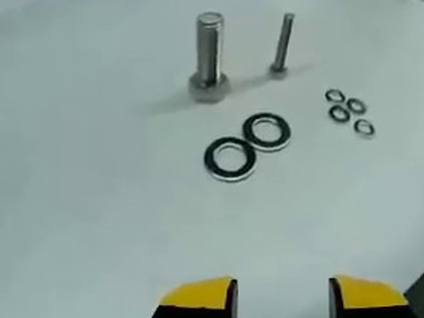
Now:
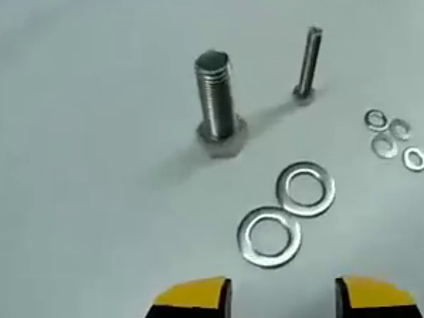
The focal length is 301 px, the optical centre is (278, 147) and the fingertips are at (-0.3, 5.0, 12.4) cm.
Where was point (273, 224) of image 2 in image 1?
[236, 151]
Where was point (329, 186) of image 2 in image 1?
[287, 133]
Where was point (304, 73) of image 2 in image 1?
[278, 50]
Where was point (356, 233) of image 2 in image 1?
[305, 170]
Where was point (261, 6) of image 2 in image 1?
[258, 10]
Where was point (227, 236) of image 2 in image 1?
[196, 154]
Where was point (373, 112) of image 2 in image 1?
[334, 91]
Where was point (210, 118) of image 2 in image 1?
[202, 65]
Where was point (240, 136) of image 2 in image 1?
[222, 89]
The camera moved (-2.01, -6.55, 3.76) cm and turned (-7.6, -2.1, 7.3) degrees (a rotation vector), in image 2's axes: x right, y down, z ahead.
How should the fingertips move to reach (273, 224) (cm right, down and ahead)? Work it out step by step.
Match in image 1: (236, 151)
Lens distortion: small
Without the rotation = (236, 151) rotated by (7.6, 2.1, -7.3) degrees = (245, 116)
Disparity in y = 116 − 224 = -108 px
Pixels from centre = 116 − 147 = -31 px
Depth = (focal length × move down − pixels from centre × move ahead) ÷ disparity = (301 × (-6.55) − (-31) × 3.76) ÷ (-108) = (-1971.55 − (-116.56)) ÷ (-108) = -1854.99 ÷ (-108) = 17.2 cm
Right of the camera = (x − centre x) × depth ÷ focal length = (273 − 278) × 17.2 ÷ 301 = -0.3 cm
Down from the camera = (y − centre y) × depth ÷ focal length = (224 − 147) × 17.2 ÷ 301 = 4.4 cm
Offset = (right, down, depth) − fingertips = (-0.3, 4.4, 17.2) − (-0.3, 5.0, 12.4) = (0.0, -0.6, 4.8) cm
Between the fingers? no
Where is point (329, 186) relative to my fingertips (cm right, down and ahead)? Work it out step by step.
Match in image 1: (287, 133)
Lens distortion: small
Without the rotation = (287, 133) rotated by (7.6, 2.1, -7.3) degrees = (294, 91)
Disparity in y = 91 − 186 = -95 px
Pixels from centre = 91 − 147 = -56 px
Depth = (focal length × move down − pixels from centre × move ahead) ÷ disparity = (301 × (-6.55) − (-56) × 3.76) ÷ (-95) = (-1971.55 − (-210.56)) ÷ (-95) = -1760.99 ÷ (-95) = 18.5 cm
Right of the camera = (x − centre x) × depth ÷ focal length = (329 − 278) × 18.5 ÷ 301 = 3.1 cm
Down from the camera = (y − centre y) × depth ÷ focal length = (186 − 147) × 18.5 ÷ 301 = 2.4 cm
Offset = (right, down, depth) − fingertips = (3.1, 2.4, 18.5) − (-0.3, 5.0, 12.4) = (3.4, -2.6, 6.1) cm
Between the fingers? no
